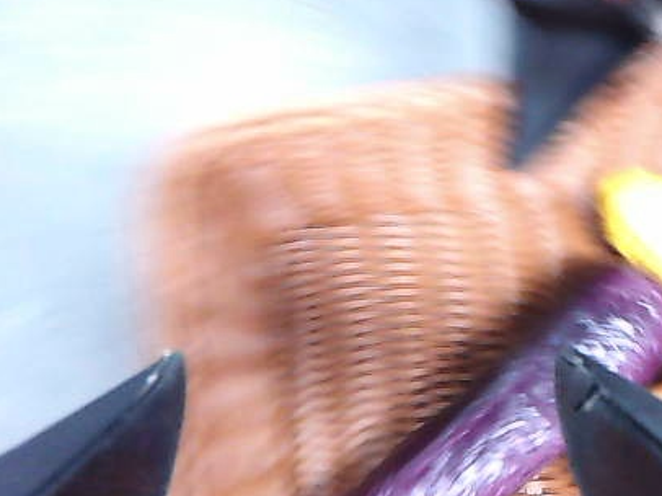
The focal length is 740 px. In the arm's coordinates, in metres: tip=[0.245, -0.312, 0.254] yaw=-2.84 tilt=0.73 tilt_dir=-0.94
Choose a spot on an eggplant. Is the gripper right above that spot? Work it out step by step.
Eggplant: at (506, 438)
Spot straight below the gripper: (474, 421)
Offset right in the picture: about 0.010 m
Offset up in the picture: about -0.005 m
Picture right, in the arm's axes = (cos(yaw), sin(yaw)) = (cos(-2.84), sin(-2.84)) = (-0.955, -0.297)
Picture up, in the arm's axes = (-sin(yaw), cos(yaw)) = (0.297, -0.955)
Move = offset right * picture right + offset up * picture up = 0.010 * (-0.955, -0.297) + (-0.005) * (0.297, -0.955) = (-0.011, 0.002) m
New position = tip + move = (0.245, -0.312) + (-0.011, 0.002) = (0.234, -0.310) m
Distance to move = sqrt((-0.011)^2 + 0.002^2) = 0.011 m
Lined up (within 0.02 m)? 0.011 < 0.02, so yes
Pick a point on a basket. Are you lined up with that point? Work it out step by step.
Basket: at (328, 256)
Spot straight below the gripper: (474, 421)
Offset right in the picture: about -0.054 m
Offset up in the picture: about 0.062 m
Picture right, in the arm's axes = (cos(yaw), sin(yaw)) = (cos(-2.84), sin(-2.84)) = (-0.955, -0.297)
Picture up, in the arm's axes = (-sin(yaw), cos(yaw)) = (0.297, -0.955)
Move = offset right * picture right + offset up * picture up = -0.054 * (-0.955, -0.297) + 0.062 * (0.297, -0.955) = (0.070, -0.043) m
New position = tip + move = (0.245, -0.312) + (0.070, -0.043) = (0.315, -0.355) m
Distance to move = sqrt(0.070^2 + (-0.043)^2) = 0.082 m
Lined up (within 0.02 m)? 0.082 >= 0.02, so no
